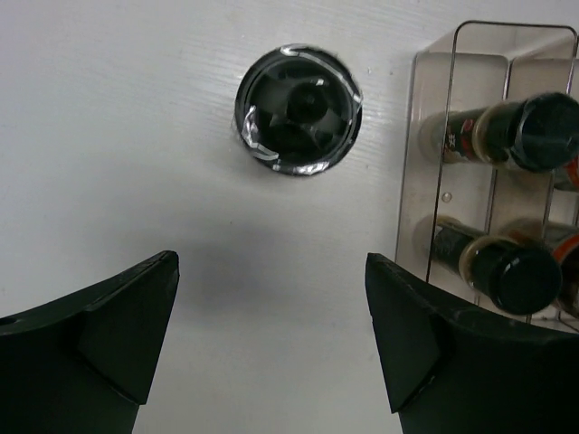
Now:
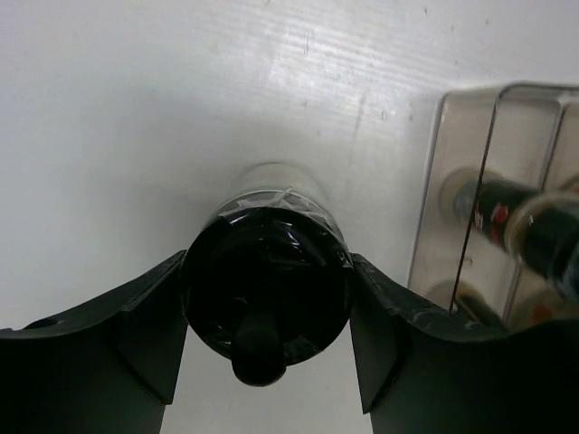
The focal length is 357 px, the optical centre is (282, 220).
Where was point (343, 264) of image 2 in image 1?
moved
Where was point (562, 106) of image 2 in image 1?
[509, 61]
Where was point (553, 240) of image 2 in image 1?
[505, 121]
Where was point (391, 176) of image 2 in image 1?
[378, 122]
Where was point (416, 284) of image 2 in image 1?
[406, 218]
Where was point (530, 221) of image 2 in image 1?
[489, 119]
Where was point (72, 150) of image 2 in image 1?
[108, 104]
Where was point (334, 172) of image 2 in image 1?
hidden
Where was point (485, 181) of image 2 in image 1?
[453, 114]
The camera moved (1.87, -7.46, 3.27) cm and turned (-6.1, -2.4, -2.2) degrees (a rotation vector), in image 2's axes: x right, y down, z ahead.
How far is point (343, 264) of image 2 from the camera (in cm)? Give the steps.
In image 1: it moved, so can't triangulate
Depth ≈ 12.2 cm
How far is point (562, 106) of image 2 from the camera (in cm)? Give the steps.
In image 1: (509, 61)
Lens distortion: small
Corrected for the turn = (509, 61) rotated by (6.1, 2.4, 2.2) degrees = (551, 17)
Parallax in y = 17 - 106 = -89 px
Pixels from centre = 17 - 220 = -203 px
Depth = (focal length · move down - pixels from centre · move ahead) / parallax = (357 · (-7.46) - (-203) · 3.27) / (-89) = (-2663.22 - (-663.81)) / (-89) = -1999.41 / (-89) = 22.5 cm
